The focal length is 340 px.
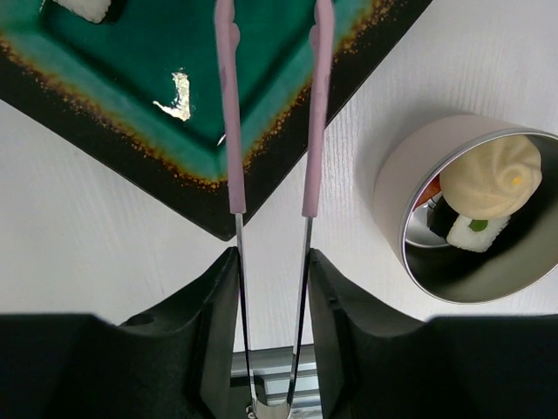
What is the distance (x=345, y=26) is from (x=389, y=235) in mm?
131

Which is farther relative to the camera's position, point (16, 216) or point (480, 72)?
point (16, 216)

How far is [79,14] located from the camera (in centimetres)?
16.7

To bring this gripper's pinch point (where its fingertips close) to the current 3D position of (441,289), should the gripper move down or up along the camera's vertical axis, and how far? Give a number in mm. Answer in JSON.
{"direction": "down", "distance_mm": 33}

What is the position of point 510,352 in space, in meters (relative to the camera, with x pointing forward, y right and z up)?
(0.032, 0.022, -0.013)

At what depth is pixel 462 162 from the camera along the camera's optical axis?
201 mm

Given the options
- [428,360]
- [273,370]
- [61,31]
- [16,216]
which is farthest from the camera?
[273,370]

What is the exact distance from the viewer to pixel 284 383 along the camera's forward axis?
340 mm

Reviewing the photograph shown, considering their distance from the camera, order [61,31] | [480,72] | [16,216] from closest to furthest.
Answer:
[61,31], [480,72], [16,216]

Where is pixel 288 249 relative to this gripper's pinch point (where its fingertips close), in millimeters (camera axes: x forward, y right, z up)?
(123, 8, -10)

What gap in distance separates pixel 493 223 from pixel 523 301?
12.8 cm

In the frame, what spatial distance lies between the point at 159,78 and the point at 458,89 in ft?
0.637

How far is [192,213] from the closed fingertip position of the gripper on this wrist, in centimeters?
9.6

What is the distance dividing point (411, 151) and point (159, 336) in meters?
0.204

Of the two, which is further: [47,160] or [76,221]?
[76,221]

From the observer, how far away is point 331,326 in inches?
3.42

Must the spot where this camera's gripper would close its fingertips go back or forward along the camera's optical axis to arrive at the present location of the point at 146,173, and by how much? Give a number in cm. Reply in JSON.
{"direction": "forward", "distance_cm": 6.4}

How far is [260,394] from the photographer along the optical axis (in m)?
0.341

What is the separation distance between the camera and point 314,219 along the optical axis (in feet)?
0.849

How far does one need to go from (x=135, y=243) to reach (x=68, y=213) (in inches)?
2.03

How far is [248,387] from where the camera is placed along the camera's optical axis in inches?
13.06

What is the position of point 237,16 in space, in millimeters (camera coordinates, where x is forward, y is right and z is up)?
(192, -24, 112)

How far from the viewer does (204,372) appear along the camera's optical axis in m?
0.075

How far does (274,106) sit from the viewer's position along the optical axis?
21.1 centimetres

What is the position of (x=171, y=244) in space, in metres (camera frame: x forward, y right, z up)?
(0.264, -0.085, -0.025)

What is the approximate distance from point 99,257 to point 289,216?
0.152m

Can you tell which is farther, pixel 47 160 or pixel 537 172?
pixel 47 160
